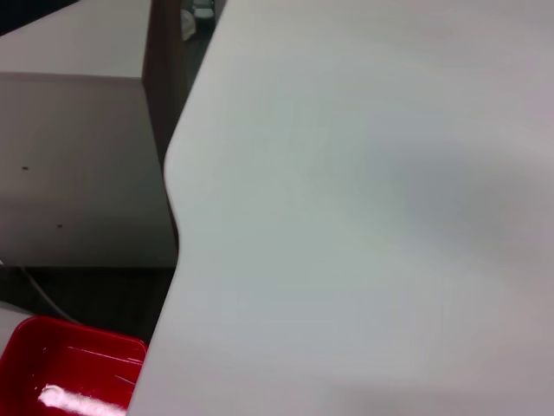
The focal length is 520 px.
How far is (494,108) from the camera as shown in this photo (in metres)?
0.297

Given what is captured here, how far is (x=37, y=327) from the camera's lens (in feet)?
2.171

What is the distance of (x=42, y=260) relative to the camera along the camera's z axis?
0.950 m

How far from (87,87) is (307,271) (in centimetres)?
43.6

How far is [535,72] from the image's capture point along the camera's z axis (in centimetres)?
31.3

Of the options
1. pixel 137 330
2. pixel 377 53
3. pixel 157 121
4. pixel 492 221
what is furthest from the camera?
pixel 137 330

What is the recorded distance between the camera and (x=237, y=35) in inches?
12.32

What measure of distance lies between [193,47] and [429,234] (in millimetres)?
1140

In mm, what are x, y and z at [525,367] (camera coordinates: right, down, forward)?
(104, 68, 227)

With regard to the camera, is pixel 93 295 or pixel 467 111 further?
pixel 93 295

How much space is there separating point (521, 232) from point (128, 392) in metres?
0.578

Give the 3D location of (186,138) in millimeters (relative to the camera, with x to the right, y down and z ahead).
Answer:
(-50, -37, 275)

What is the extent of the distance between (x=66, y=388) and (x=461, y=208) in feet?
2.004

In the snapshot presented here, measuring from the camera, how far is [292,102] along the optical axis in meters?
0.291

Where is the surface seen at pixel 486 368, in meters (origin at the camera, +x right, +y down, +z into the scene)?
(0.087, 0.068, 0.226)

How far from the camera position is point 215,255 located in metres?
0.244

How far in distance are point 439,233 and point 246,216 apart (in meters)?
0.094

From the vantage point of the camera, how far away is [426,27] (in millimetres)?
326

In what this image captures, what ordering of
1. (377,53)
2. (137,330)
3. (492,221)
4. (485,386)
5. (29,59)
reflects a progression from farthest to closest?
(137,330)
(29,59)
(377,53)
(492,221)
(485,386)

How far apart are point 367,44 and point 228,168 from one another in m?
0.120

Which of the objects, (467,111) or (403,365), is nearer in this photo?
(403,365)

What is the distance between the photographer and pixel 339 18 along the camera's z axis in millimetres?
325

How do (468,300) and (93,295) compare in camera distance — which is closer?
(468,300)
